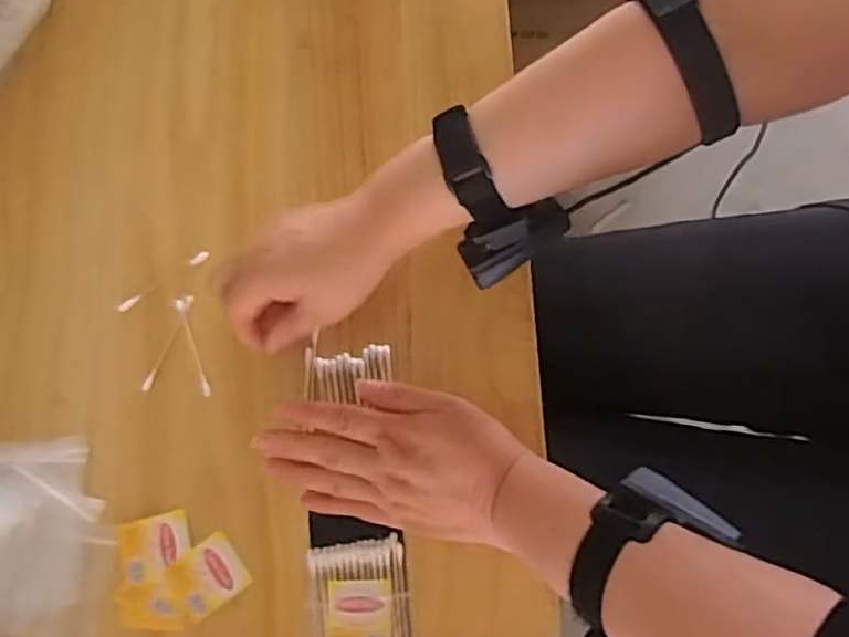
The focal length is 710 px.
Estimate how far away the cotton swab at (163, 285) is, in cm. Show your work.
Edge pixels: (118, 312), (210, 252)
Real size ≈ 7.8 cm
Apparent size = √((210 − 118)² + (312 − 252)²) = 110 px
Distance = focal length × real size / apparent size = 710 × 7.8 / 110 = 50.3 cm
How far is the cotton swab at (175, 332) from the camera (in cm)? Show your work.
Edge pixels: (186, 295), (150, 390)
Real size ≈ 7.2 cm
Apparent size = √((186 − 150)² + (390 − 295)²) = 102 px
Distance = focal length × real size / apparent size = 710 × 7.2 / 102 = 50.1 cm
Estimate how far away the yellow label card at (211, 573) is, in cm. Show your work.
Edge pixels: (178, 605), (243, 562)
Real size ≈ 5.1 cm
Apparent size = √((243 − 178)² + (605 − 562)²) = 78 px
Distance = focal length × real size / apparent size = 710 × 5.1 / 78 = 46.4 cm
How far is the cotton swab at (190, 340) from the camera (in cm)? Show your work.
Edge pixels: (183, 297), (203, 397)
Real size ≈ 7.1 cm
Apparent size = √((203 − 183)² + (397 − 297)²) = 102 px
Distance = focal length × real size / apparent size = 710 × 7.1 / 102 = 49.4 cm
